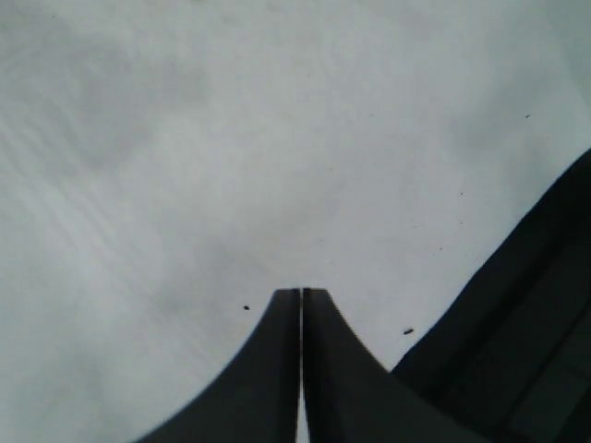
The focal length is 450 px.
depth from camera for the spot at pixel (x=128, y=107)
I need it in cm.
approx. 25.7 cm
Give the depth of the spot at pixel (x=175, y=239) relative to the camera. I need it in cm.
approx. 27.4 cm
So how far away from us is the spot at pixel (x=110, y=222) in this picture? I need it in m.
approx. 0.260 m
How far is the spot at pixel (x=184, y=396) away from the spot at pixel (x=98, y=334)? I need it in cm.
approx. 6.6 cm
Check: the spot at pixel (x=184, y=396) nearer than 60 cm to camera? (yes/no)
yes
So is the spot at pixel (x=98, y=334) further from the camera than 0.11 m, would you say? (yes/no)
yes
